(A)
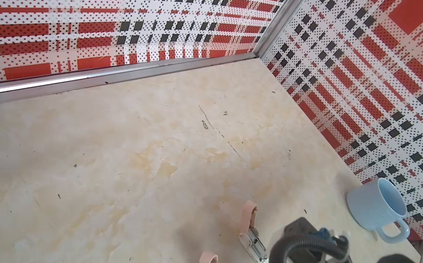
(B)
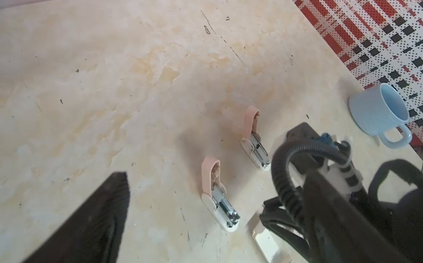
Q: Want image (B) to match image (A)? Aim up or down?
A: Up
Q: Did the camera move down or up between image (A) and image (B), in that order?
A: Down
